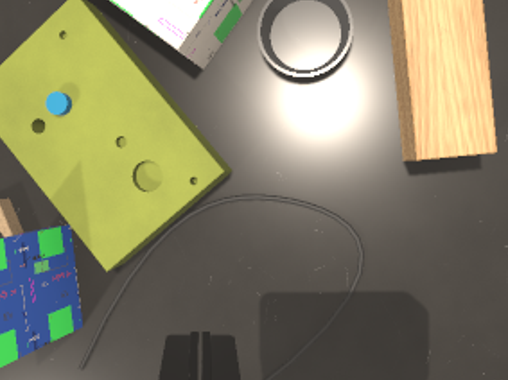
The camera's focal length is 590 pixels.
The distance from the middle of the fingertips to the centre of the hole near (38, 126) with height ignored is 17.3 cm.
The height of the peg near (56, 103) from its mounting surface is 0.8 cm.
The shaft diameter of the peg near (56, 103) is 1.5 cm.
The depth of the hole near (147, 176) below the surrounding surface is 0.8 cm.
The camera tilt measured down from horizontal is 83 degrees.
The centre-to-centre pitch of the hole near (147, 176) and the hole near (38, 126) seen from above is 8.2 cm.
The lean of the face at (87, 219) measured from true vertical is 90 degrees.
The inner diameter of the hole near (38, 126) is 1.0 cm.
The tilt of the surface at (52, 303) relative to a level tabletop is 80 degrees.
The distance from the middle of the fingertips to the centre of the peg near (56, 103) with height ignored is 16.4 cm.
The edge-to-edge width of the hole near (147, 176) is 2.0 cm.
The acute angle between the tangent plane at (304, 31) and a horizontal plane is 0 degrees.
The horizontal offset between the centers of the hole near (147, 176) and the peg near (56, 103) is 7.5 cm.
